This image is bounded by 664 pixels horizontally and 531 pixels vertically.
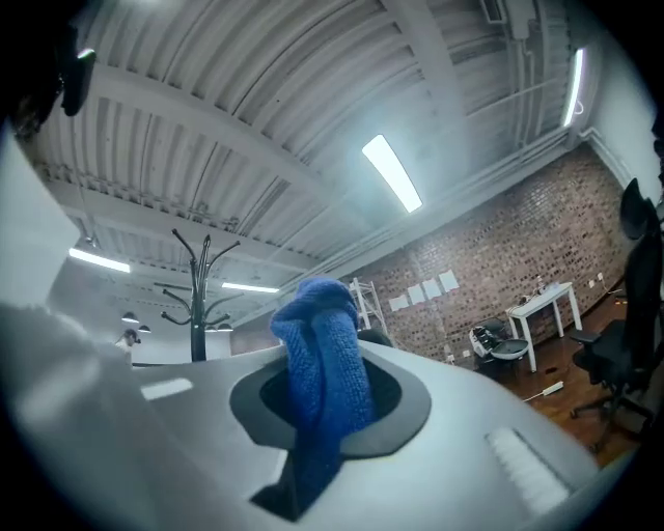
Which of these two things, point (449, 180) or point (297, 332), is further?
point (449, 180)

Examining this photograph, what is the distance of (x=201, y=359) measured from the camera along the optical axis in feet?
1.328

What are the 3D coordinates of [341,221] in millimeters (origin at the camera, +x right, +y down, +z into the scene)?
(138, -708, 2599)

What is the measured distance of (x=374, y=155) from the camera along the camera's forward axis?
1052mm

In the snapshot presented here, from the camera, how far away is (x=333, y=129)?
1280 mm

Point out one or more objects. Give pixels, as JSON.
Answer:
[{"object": "blue cloth", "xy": [323, 358]}]

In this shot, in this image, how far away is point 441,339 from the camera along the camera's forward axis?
1.894 m

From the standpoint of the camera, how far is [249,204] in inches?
74.69

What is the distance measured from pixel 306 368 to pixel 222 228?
2733mm

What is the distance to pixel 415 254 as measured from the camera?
243.0 centimetres

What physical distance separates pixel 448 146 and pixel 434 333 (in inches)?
101.64

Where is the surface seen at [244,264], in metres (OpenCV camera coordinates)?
(-1.866, 0.038, 3.020)

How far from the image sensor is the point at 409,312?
2.304 meters

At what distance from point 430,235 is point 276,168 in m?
2.404

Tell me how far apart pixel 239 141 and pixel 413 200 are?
181.5cm

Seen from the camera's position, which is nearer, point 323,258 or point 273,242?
point 273,242

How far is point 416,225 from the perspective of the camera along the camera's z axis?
2.429 meters

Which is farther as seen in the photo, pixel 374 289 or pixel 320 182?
pixel 374 289
